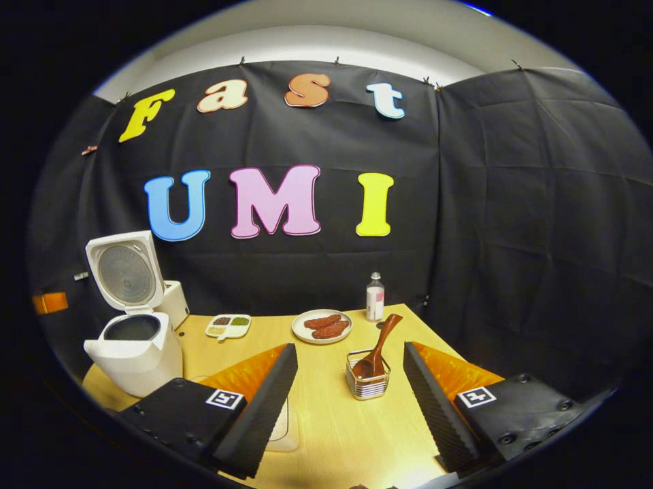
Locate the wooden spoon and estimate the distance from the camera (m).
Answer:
[377, 349], 0.404 m

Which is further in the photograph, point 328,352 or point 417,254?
point 417,254

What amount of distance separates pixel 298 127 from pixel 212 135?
380 millimetres

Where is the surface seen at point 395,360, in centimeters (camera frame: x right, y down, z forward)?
(17.6, 35.2, 48.2)

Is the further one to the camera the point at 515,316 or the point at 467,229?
the point at 467,229

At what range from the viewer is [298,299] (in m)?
0.91

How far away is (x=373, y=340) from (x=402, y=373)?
0.19m

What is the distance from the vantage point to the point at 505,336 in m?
0.61

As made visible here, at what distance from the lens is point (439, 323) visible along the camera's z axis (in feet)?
3.31

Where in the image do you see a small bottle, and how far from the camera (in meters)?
(375, 297), 0.713 meters

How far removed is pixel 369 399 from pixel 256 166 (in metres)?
0.94

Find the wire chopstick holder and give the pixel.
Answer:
(367, 376)

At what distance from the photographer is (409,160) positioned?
0.97 meters

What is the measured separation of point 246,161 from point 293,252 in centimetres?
47.1

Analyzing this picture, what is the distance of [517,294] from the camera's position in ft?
1.96

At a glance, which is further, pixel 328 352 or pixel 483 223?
pixel 483 223

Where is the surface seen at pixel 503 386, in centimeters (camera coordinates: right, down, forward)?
(7.3, 6.9, 4.8)

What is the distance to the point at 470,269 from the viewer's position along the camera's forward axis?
2.787ft

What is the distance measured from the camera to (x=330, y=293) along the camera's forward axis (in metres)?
0.94

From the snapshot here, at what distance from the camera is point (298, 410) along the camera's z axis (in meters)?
0.33
